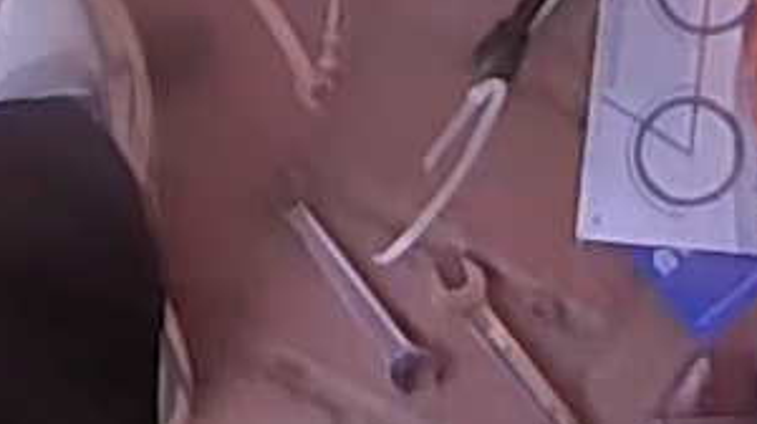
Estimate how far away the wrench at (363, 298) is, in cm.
86.4
